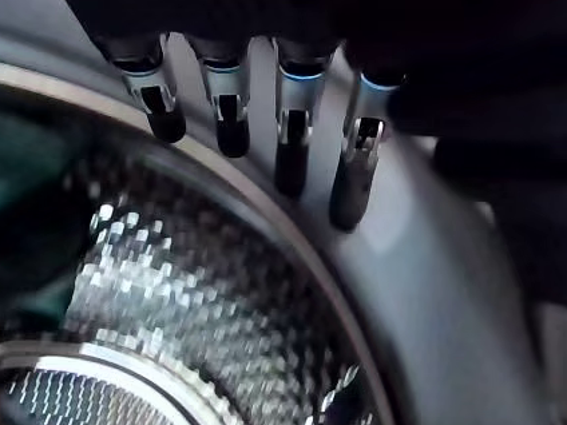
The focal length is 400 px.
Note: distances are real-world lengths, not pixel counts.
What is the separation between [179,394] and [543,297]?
1.426 ft

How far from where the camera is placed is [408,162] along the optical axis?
15.5 centimetres

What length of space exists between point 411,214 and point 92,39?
131mm

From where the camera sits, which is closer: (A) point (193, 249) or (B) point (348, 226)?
(B) point (348, 226)

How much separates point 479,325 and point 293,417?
0.260 meters

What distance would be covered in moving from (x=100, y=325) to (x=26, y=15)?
0.358 meters

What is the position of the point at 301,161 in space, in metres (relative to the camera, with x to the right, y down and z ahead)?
(0.007, -0.019, 0.145)

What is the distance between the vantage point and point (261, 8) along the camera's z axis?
0.081m

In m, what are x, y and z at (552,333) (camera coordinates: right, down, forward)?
(0.097, 0.043, 0.143)

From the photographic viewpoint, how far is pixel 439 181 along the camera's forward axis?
0.132 m

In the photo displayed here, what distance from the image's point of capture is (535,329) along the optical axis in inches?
6.28

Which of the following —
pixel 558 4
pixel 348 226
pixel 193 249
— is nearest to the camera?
pixel 558 4

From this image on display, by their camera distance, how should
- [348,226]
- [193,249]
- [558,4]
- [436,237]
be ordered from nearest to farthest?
[558,4] → [348,226] → [436,237] → [193,249]

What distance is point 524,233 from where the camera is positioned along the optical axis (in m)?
0.140

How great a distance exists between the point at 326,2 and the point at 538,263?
10.2cm

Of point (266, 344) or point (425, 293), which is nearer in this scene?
point (425, 293)

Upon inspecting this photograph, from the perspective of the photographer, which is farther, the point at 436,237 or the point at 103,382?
the point at 103,382

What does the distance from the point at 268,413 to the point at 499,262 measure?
13.26 inches

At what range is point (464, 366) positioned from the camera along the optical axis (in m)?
0.229

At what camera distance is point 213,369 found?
46.7cm

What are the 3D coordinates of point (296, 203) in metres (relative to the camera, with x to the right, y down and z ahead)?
(0.005, -0.003, 0.140)

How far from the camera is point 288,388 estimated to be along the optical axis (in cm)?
40.8

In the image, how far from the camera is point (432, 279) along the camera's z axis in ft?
0.734
